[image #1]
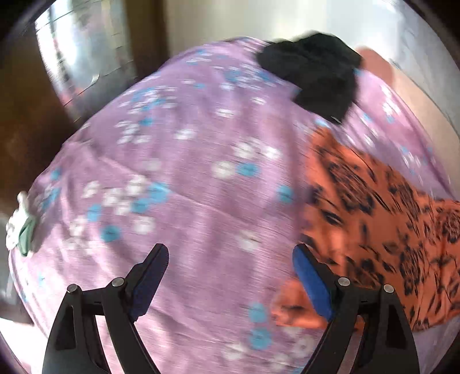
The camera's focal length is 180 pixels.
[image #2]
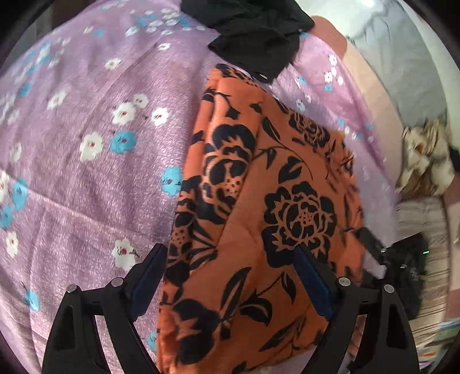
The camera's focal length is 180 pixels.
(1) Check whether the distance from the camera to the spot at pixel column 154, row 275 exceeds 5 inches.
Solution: no
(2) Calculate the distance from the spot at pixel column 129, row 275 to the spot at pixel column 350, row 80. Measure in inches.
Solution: 20.2 inches
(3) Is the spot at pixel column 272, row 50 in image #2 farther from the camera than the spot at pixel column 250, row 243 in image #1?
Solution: yes
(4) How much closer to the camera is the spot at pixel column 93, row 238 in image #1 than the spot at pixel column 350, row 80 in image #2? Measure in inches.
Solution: 5.3 inches
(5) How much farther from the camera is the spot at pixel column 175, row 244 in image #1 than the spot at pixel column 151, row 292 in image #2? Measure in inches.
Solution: 3.1 inches
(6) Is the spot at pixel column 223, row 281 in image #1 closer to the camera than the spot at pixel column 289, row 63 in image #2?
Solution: yes
